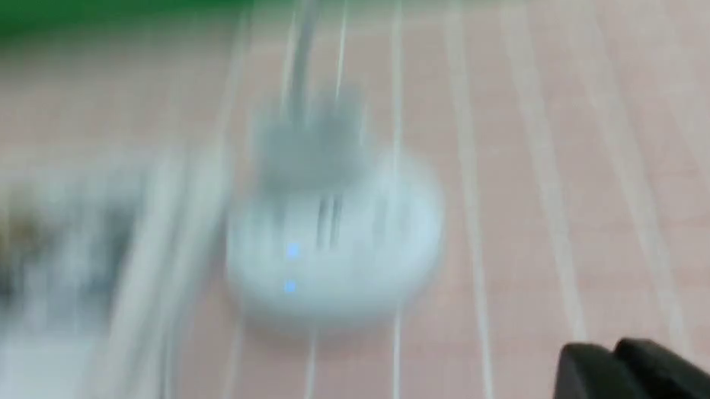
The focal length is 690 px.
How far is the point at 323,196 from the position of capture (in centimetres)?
40.2

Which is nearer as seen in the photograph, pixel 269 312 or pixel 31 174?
pixel 269 312

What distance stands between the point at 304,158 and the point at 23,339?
18.8cm

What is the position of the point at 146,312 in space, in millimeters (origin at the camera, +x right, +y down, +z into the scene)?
(-122, 67, 406)

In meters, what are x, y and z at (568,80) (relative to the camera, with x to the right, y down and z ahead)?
(0.142, -0.079, 0.463)

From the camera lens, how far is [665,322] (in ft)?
1.148

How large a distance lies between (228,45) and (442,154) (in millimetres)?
216

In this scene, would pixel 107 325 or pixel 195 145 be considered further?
pixel 195 145

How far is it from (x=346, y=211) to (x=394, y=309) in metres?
0.062

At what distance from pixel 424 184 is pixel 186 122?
0.618ft

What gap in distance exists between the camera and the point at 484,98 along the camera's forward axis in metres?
0.468

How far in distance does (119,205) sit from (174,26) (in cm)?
20.4

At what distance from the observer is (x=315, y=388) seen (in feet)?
1.197

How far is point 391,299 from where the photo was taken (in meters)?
0.386

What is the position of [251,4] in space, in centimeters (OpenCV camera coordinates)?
(-8.7, -16.3, 58.2)

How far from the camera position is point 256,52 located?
1.788 ft

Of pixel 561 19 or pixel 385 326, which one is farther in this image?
pixel 561 19

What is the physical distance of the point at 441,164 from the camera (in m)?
0.440

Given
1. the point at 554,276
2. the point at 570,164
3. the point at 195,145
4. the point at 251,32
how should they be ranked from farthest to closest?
the point at 251,32 → the point at 195,145 → the point at 570,164 → the point at 554,276

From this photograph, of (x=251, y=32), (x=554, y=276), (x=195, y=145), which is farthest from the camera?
(x=251, y=32)

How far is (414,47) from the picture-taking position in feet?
1.690

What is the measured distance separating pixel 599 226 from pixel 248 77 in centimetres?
28.2

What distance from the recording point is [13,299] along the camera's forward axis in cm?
40.8
